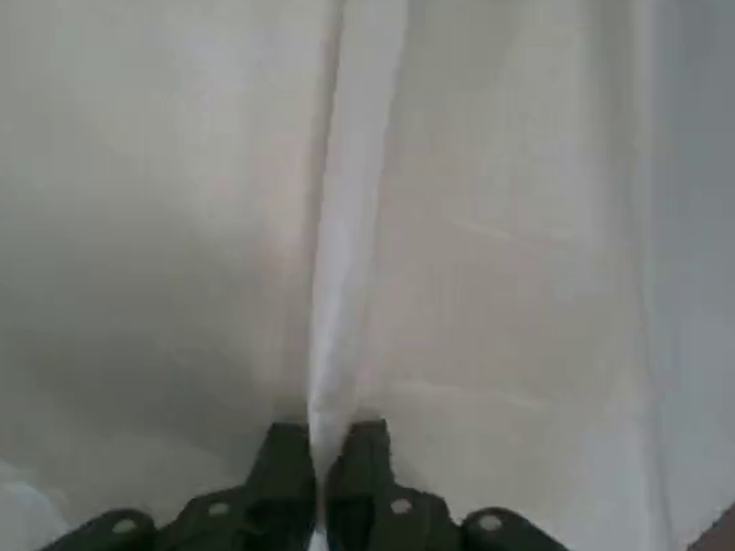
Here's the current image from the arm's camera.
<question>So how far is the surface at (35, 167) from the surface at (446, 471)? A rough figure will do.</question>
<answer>6 inches</answer>
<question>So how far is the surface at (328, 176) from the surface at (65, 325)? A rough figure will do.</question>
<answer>4 inches</answer>
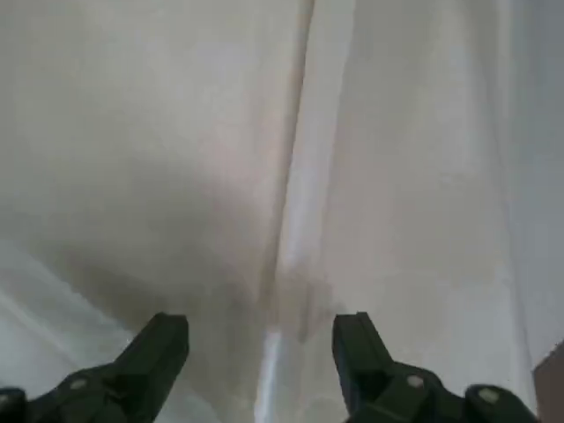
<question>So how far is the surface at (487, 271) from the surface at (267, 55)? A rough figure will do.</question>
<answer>7 inches</answer>
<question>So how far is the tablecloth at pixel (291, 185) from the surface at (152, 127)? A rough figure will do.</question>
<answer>3 inches</answer>
